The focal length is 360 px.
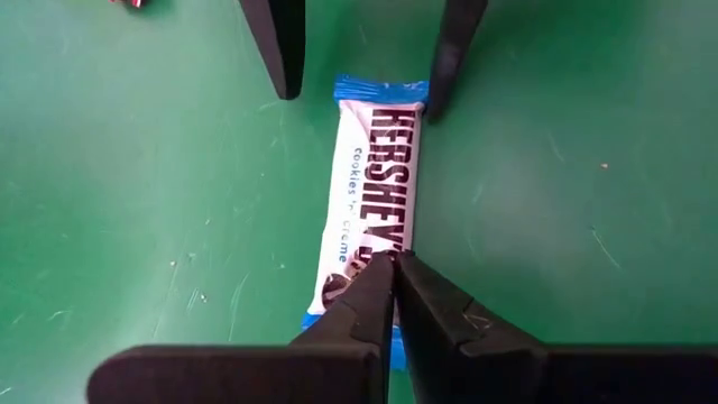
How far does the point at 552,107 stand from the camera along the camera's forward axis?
3.93 inches

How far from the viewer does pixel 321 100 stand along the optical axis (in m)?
0.120

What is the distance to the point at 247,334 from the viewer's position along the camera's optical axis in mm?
113

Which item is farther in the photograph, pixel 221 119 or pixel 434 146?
pixel 221 119

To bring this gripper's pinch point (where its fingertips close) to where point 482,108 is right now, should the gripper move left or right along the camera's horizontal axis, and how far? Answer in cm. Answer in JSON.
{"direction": "right", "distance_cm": 2.5}

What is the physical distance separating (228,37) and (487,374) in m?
0.140

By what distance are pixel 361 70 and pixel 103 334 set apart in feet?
0.426

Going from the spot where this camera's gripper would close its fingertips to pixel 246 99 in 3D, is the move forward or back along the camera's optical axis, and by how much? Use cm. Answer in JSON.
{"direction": "forward", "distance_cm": 1.9}

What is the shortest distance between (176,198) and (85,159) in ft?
0.168

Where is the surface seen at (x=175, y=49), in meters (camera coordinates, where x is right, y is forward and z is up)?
(-0.074, 0.143, 0.062)

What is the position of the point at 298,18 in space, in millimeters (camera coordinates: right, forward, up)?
(-19, 109, 56)

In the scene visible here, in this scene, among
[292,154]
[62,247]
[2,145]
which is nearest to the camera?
[292,154]

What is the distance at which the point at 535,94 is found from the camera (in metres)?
0.102

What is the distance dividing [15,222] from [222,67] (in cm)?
11.2

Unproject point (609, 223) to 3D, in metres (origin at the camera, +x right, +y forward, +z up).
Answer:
(0.063, 0.091, -0.005)

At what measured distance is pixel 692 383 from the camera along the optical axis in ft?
0.117

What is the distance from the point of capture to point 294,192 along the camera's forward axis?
0.117 m

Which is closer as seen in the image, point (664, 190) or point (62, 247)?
point (664, 190)

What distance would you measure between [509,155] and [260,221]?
0.079 metres

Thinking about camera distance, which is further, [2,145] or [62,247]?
[2,145]

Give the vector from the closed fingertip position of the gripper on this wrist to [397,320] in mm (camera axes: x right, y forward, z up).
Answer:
(-1, -12, -12)

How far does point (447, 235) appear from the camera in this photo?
0.102 meters

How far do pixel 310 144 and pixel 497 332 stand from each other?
8.1 cm

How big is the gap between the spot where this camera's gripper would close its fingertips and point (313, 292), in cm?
2.6

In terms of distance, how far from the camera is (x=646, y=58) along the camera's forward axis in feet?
0.312

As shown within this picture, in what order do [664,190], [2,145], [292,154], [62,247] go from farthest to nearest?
[2,145], [62,247], [292,154], [664,190]

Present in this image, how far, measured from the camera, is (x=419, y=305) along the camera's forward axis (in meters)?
0.078
